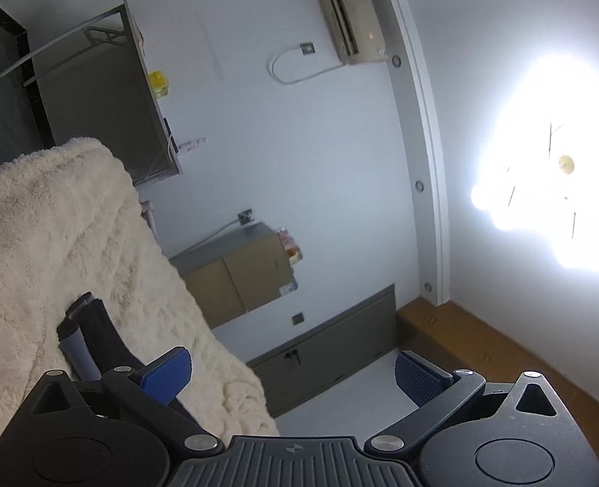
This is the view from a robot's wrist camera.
**Of the surface at (185, 225) and the surface at (118, 166), which is a longer way from the camera?**
the surface at (185, 225)

**How far from the camera would you say the surface at (514, 211) is?**
about 176 cm

**What distance is the surface at (225, 45) from the camera at?**
about 164 cm

**From where the camera is, is the surface at (450, 85) the more distant one compared to the surface at (449, 214)? Answer yes or no.**
no

**What is the distance between the camera and the surface at (414, 48)?**
about 187 cm

**What is the true 3D distance from the surface at (225, 45) to the surface at (514, 211)?**
about 213 cm

**Say how far the surface at (450, 85) is from the surface at (185, 225).**
about 205 cm

